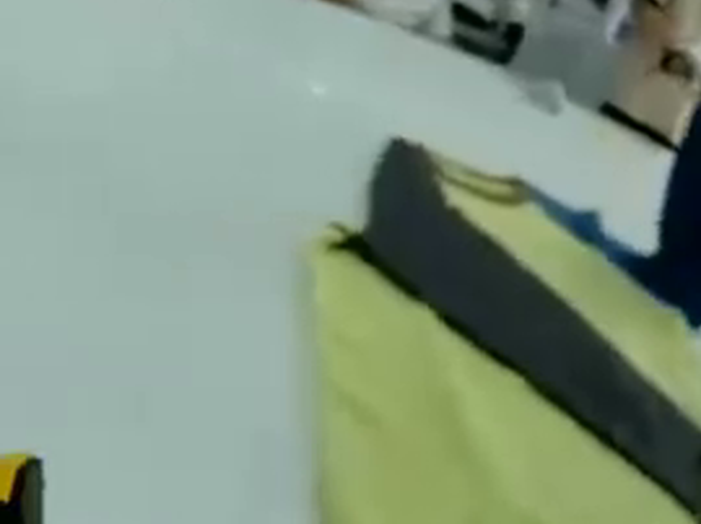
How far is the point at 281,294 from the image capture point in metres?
0.29

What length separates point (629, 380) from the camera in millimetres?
340

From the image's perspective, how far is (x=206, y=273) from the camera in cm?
28.1

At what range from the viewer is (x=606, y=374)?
33.5cm

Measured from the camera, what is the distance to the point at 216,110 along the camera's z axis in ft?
1.45

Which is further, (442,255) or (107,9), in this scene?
(107,9)

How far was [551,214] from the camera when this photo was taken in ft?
1.75

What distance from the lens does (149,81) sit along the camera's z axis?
43.8 cm

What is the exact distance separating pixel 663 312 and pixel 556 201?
0.17 m

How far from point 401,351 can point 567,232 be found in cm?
30.7

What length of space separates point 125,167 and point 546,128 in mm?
776

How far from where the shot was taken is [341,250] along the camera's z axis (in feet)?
1.11

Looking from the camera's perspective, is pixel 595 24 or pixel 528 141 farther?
pixel 595 24

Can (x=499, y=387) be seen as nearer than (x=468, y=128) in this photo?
Yes

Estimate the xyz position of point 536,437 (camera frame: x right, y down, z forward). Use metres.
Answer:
(0.096, 0.093, 0.269)

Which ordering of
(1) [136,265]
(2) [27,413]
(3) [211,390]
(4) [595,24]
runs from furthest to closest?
1. (4) [595,24]
2. (1) [136,265]
3. (3) [211,390]
4. (2) [27,413]

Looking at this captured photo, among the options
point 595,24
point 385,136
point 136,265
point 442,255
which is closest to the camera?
point 136,265

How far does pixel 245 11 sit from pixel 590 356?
0.69 metres

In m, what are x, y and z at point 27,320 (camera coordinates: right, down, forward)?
(-0.138, 0.027, 0.207)

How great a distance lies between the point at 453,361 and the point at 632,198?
0.62 meters

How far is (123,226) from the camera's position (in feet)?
0.92

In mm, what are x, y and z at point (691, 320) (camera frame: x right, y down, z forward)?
(333, 63, 467)

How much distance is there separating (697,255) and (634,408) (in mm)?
230
